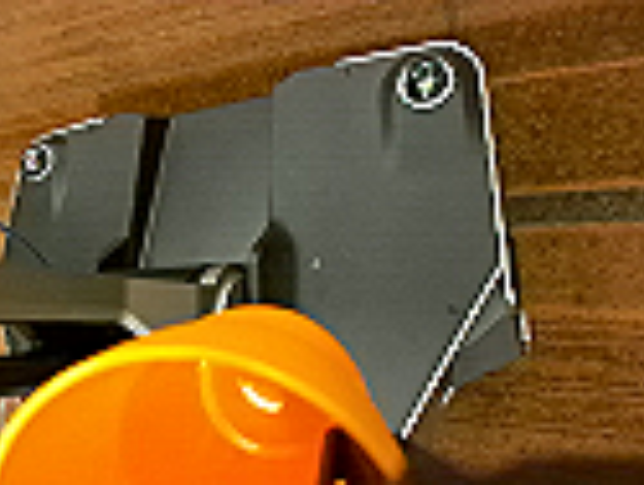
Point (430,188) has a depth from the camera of 46 centimeters.
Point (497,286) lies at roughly 41 centimeters from the camera.
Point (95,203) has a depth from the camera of 59 centimeters.
